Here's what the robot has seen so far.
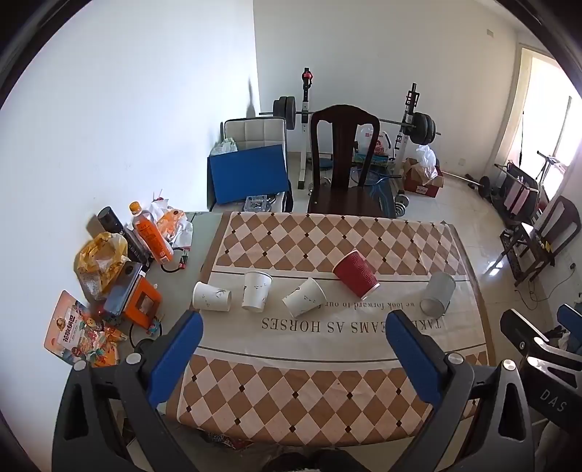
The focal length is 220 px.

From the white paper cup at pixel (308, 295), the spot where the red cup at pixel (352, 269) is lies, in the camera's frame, 0.117 m to the right, 0.059 m up and 0.034 m forward.
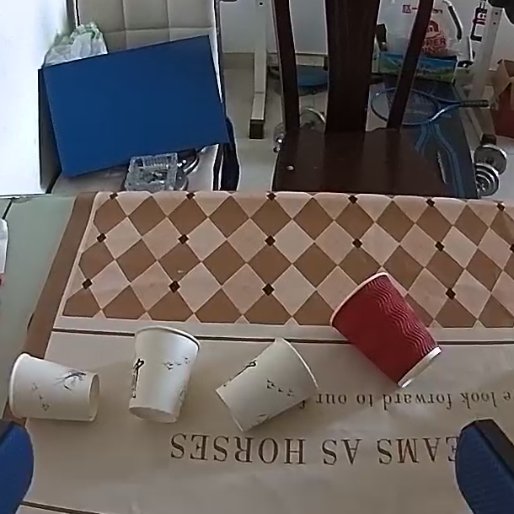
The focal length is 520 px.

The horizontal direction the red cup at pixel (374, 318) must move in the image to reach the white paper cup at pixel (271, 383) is left.
